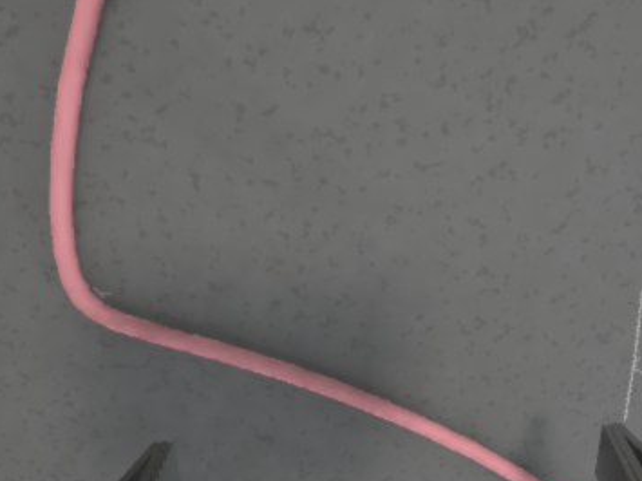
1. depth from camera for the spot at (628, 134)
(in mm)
99 mm.
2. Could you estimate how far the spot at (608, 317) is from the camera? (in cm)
11.5 cm.
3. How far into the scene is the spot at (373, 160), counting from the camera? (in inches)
About 4.1 in from the camera.
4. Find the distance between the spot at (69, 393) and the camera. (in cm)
Approximately 12.9 cm.
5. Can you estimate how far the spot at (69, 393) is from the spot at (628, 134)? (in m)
Close to 0.124 m.
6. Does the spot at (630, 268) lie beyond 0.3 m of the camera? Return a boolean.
false
